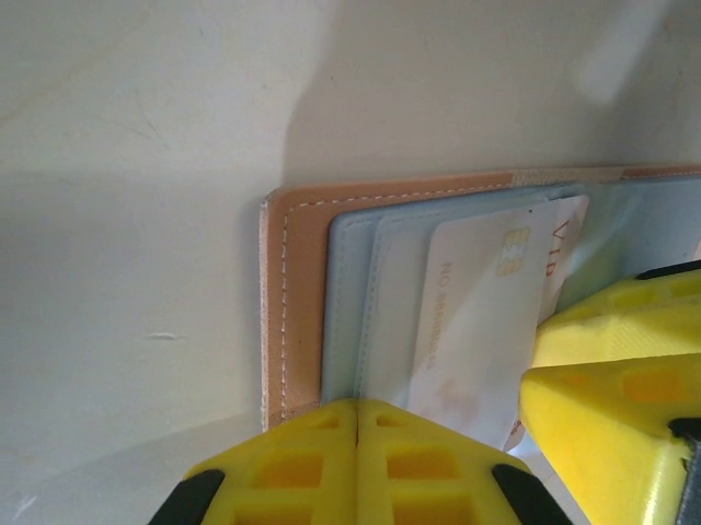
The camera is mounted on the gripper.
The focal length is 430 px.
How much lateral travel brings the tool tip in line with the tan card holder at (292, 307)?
0.5 in to the left
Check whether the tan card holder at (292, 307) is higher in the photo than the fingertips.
yes
